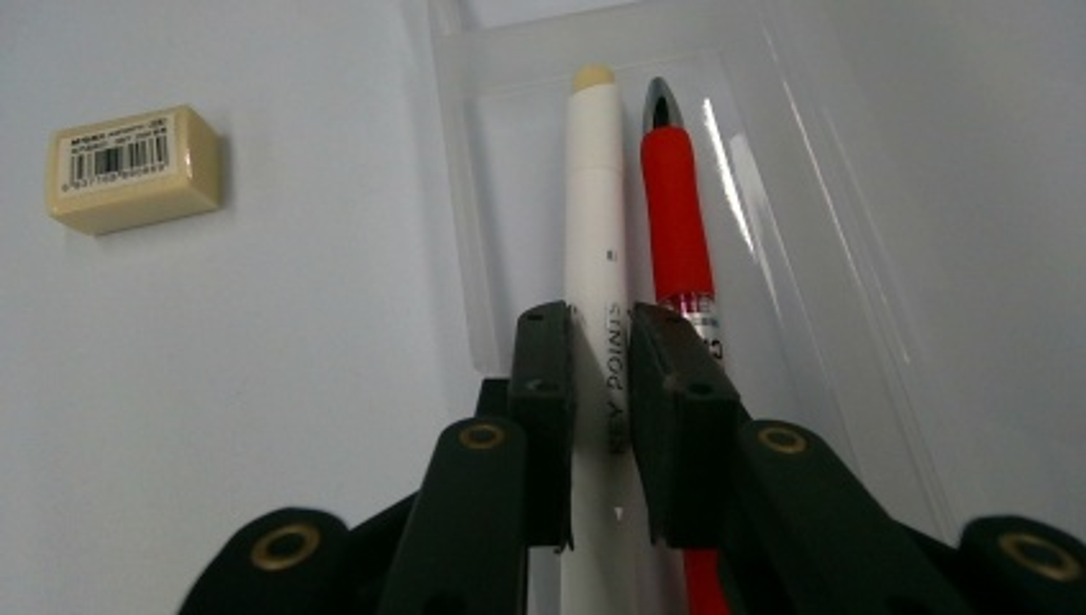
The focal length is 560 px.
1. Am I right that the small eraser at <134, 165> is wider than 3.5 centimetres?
nope
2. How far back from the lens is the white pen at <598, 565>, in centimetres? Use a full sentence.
The camera sees the white pen at <598, 565> at a depth of 8.1 centimetres.
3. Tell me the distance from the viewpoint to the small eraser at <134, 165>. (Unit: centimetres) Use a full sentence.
From where the picture was taken, the small eraser at <134, 165> is about 12.6 centimetres away.
